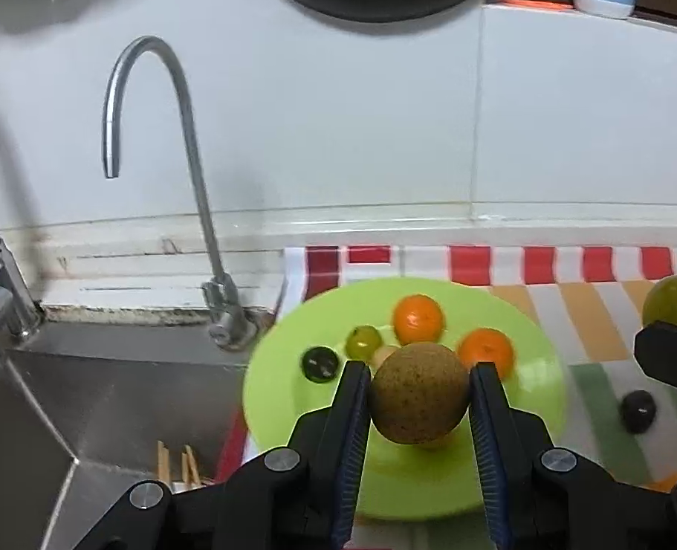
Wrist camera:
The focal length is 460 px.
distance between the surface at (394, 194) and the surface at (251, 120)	14.8 cm
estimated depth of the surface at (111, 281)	46.8 cm
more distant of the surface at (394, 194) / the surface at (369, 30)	The surface at (394, 194)
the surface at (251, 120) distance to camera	38.7 cm
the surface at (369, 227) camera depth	42.6 cm
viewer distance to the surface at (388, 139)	38.8 cm
